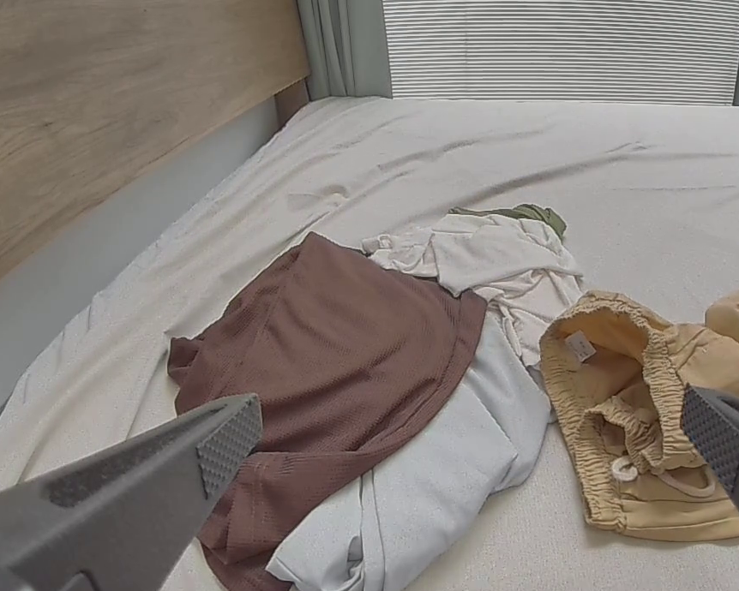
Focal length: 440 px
Depth-wise, the surface at (613, 1) exceeds the surface at (348, 450) by 72.4 cm.
From where the picture was taken, the surface at (465, 47) is about 126.8 cm away.
The distance between the lens and the surface at (598, 504) is 30.5 cm.
